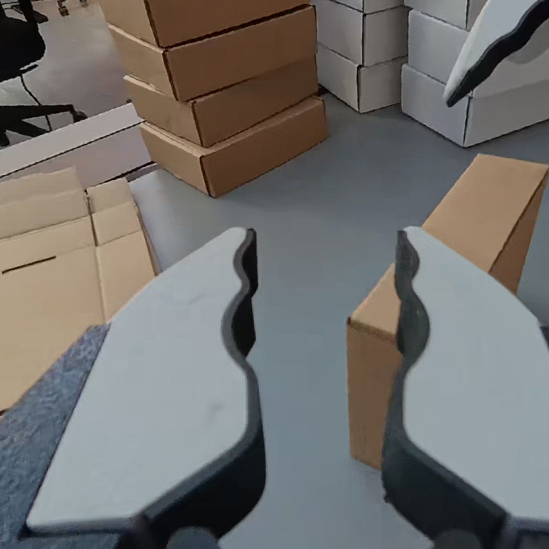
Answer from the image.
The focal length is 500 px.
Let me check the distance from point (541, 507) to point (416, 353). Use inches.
About 1.7 in
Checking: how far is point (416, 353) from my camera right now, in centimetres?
About 9.9 cm
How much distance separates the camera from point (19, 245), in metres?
About 0.443 m
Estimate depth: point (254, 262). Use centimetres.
About 12.2 cm
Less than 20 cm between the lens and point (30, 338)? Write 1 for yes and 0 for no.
0
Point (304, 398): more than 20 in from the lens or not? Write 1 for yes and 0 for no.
0
